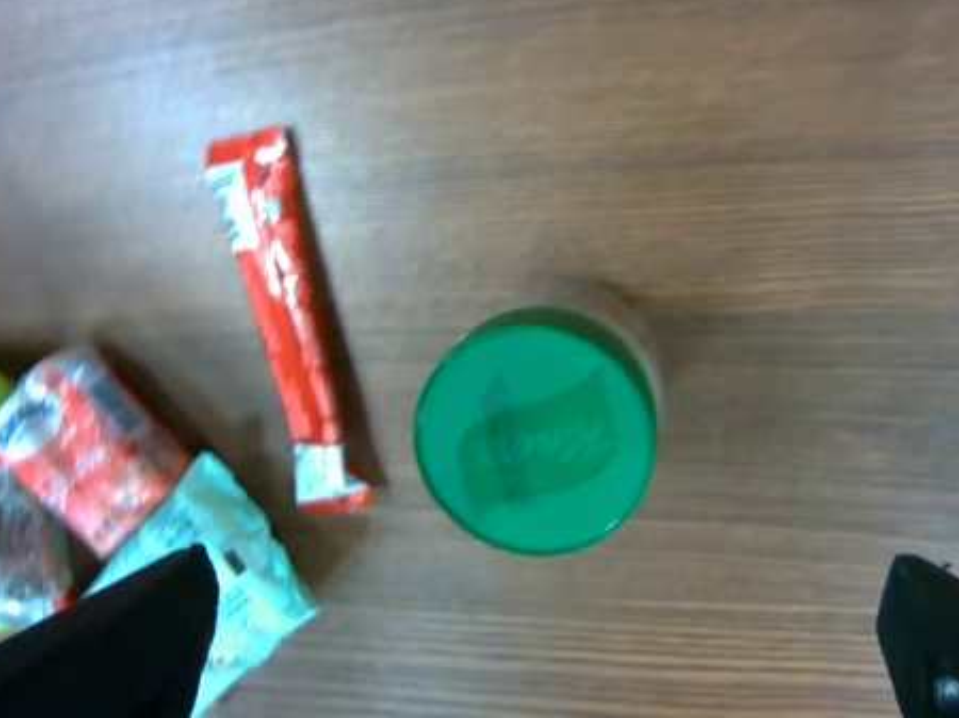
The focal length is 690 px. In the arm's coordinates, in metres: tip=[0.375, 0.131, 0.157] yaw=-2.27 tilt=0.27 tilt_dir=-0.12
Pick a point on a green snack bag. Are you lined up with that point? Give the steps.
Green snack bag: at (209, 516)
Spot straight below the gripper: (596, 409)
Offset right in the image ~ -0.161 m
Offset up in the image ~ -0.076 m
Image right, in the arm's axes = (cos(yaw), sin(yaw)) = (cos(-2.27), sin(-2.27)) = (-0.644, -0.765)
Image up, in the arm's axes = (-sin(yaw), cos(yaw)) = (0.765, -0.644)
Move = offset right * image right + offset up * image up = -0.161 * (-0.644, -0.765) + (-0.076) * (0.765, -0.644) = (0.046, 0.172) m
Goal = tip + move = (0.375, 0.131) + (0.046, 0.172) = (0.421, 0.303) m
Distance to move = sqrt(0.046**2 + 0.172**2) = 0.178 m
Lined up (within 0.02 m)? 0.178 >= 0.02, so no
